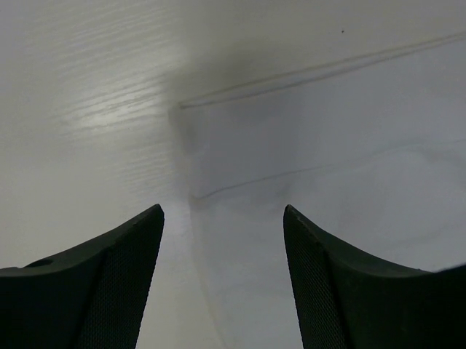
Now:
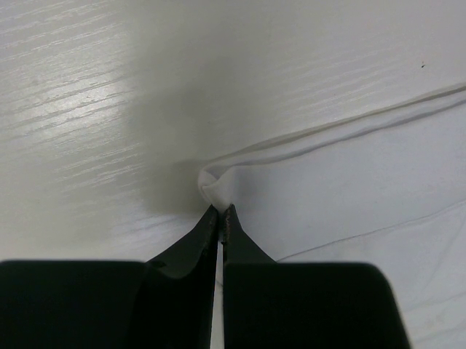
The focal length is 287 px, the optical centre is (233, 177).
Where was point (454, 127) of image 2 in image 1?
[380, 82]
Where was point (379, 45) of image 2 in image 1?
[307, 15]
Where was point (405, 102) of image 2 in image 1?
[334, 59]
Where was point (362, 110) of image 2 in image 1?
[298, 65]
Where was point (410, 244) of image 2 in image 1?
[355, 185]
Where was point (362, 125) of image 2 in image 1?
[299, 77]
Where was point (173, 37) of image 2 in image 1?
[157, 9]
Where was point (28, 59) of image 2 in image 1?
[67, 23]
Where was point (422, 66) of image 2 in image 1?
[344, 31]
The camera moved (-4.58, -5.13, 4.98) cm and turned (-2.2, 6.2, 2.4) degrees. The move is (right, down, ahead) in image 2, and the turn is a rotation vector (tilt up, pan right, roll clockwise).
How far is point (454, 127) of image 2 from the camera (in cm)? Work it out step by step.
In image 1: (380, 82)
Lens distortion: small
Corrected for the turn = (380, 82) rotated by (2.2, -6.2, -2.4) degrees = (340, 69)
Disparity in x = 340 - 454 = -114 px
Pixels from centre = 340 - 233 = 107 px
Depth = (focal length × move right - pixels from centre × move ahead) / disparity = (287 × (-4.58) - 107 × 4.98) / (-114) = (-1314.46 - 532.86) / (-114) = -1847.32 / (-114) = 16.2 cm
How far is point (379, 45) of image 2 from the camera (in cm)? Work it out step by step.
In image 1: (307, 15)
Lens distortion: small
Corrected for the turn = (307, 15) rotated by (2.2, -6.2, -2.4) degrees = (269, 1)
Disparity in x = 269 - 379 = -110 px
Pixels from centre = 269 - 233 = 36 px
Depth = (focal length × move right - pixels from centre × move ahead) / disparity = (287 × (-4.58) - 36 × 4.98) / (-110) = (-1314.46 - 179.28) / (-110) = -1493.74 / (-110) = 13.6 cm
